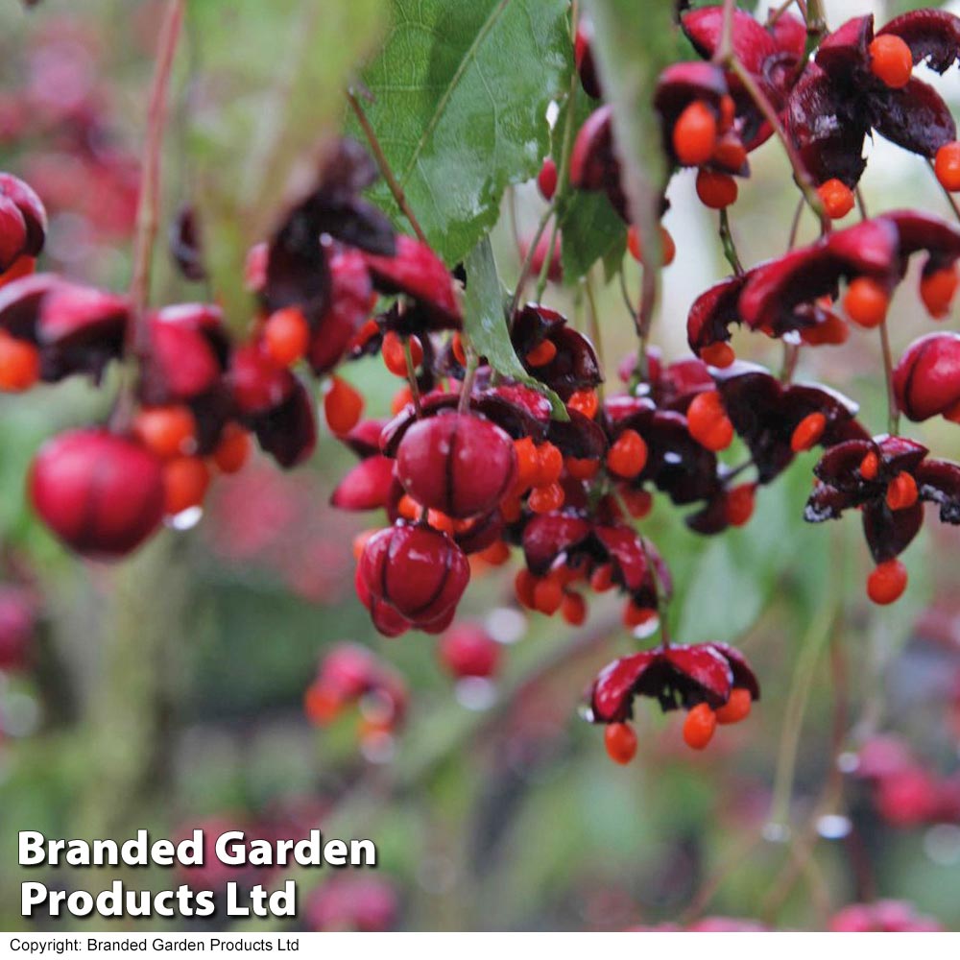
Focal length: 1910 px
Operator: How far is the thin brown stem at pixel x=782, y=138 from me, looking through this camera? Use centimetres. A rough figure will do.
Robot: 19
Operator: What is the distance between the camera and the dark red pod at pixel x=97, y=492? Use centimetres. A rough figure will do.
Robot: 16
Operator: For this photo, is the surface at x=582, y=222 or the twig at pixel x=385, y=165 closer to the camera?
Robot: twig at pixel x=385, y=165
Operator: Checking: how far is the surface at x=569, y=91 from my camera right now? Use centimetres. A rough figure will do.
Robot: 23
